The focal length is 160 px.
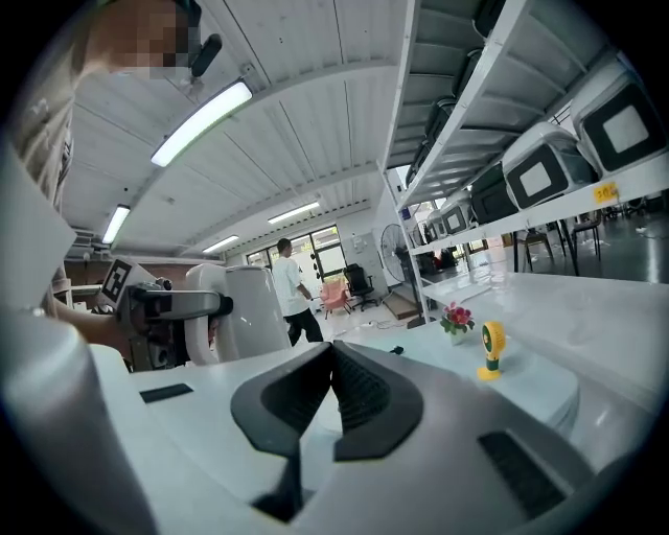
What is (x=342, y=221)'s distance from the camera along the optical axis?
454.4 cm

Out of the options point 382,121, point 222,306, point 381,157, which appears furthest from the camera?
point 381,157

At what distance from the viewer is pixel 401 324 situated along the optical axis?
223.3 cm

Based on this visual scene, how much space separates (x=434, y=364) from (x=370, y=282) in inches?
148.24

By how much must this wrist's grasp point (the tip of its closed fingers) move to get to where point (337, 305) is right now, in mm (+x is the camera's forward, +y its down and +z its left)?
(3612, 912, -72)

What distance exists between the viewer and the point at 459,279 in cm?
119.2

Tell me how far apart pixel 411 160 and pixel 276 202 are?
2637 mm

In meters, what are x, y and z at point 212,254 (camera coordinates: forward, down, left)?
(4.462, -0.365, 4.013)

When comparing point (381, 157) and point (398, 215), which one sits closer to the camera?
point (398, 215)

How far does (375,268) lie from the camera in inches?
165.63

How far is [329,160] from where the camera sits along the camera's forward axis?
245.8cm

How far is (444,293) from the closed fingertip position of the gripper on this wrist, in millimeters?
1217

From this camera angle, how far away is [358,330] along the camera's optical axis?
2.530 m

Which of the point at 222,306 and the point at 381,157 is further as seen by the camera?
the point at 381,157

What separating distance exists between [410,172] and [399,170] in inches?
172.31

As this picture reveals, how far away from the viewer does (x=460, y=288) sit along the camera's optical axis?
965 millimetres

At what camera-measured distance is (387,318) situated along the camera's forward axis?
104.98 inches

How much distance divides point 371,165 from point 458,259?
3.759m

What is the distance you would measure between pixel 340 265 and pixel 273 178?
286.6cm

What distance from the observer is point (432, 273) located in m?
4.001

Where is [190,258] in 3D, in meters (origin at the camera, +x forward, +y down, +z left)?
(3.704, -0.202, 4.222)

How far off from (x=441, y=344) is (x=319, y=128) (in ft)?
8.374

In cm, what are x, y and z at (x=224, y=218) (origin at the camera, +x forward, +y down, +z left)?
(316.3, -108.4, 255.8)

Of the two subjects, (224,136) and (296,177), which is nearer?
(224,136)

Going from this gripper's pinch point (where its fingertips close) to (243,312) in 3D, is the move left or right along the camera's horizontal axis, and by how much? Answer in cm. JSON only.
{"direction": "left", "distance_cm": 13.2}

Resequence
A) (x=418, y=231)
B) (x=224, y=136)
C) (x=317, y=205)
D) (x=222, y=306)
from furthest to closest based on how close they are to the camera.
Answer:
(x=418, y=231)
(x=317, y=205)
(x=224, y=136)
(x=222, y=306)

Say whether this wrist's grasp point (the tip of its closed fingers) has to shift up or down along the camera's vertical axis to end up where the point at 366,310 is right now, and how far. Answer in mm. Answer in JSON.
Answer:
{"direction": "down", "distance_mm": 987}
